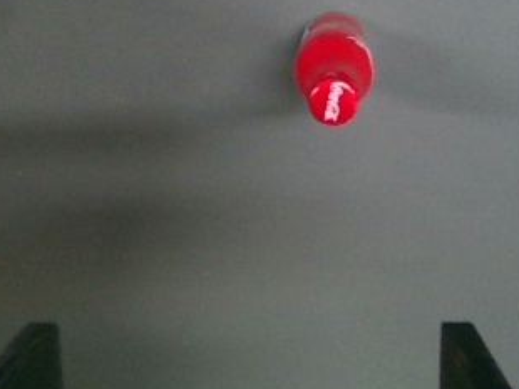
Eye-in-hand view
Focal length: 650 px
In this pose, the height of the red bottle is nineteen centimetres.
